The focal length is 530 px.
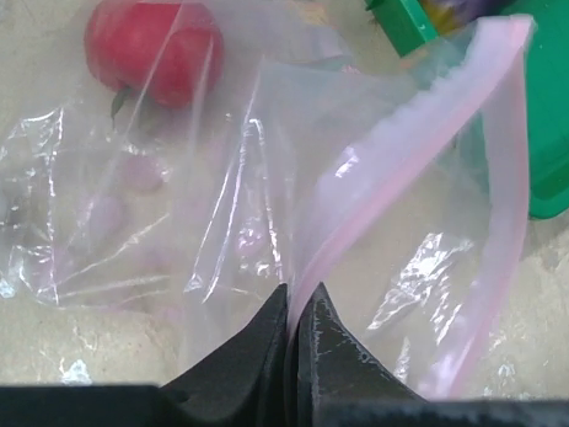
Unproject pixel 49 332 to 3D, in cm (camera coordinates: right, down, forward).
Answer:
(-13.9, 7.1, 32.8)

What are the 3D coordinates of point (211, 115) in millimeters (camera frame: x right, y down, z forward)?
(-46, -64, 347)

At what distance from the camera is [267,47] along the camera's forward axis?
1.186 feet

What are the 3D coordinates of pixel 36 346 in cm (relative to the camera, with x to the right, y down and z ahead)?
(-14.6, 7.8, 32.6)

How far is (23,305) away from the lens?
32.9 centimetres

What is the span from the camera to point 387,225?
36.2cm

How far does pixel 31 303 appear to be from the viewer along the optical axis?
33.0 cm

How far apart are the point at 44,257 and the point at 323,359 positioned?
0.943ft

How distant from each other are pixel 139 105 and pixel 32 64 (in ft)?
0.248

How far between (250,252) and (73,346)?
0.119 metres

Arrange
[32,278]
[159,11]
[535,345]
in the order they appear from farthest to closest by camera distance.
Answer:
[535,345] > [32,278] > [159,11]

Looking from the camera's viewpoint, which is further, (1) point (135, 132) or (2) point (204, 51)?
(1) point (135, 132)

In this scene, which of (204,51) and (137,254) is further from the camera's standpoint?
(137,254)

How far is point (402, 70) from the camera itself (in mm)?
374

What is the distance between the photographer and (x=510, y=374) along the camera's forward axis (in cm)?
35.7

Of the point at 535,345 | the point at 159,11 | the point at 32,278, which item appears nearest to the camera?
the point at 159,11

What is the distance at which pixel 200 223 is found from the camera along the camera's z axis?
343mm

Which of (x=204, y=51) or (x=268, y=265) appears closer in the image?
(x=204, y=51)

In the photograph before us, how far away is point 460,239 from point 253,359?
0.300 metres

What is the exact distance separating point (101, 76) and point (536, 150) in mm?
304

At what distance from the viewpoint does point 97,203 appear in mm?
342

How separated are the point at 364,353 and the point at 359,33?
1.082ft

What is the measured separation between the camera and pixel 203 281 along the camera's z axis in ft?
1.108
